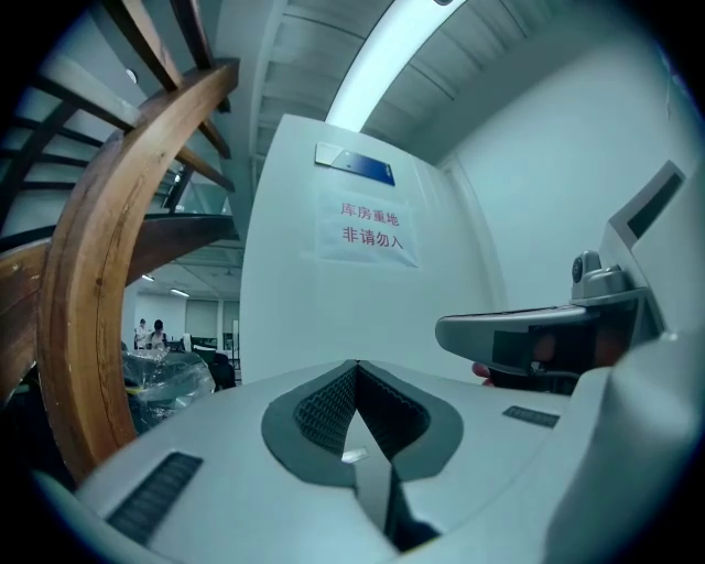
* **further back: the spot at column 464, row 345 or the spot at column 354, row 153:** spot at column 354, row 153
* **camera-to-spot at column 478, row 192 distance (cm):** 63.6
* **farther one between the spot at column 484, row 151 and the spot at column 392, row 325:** spot at column 484, row 151
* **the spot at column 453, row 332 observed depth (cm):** 9.5
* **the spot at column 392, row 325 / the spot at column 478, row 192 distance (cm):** 77.7
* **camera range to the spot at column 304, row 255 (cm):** 34.0
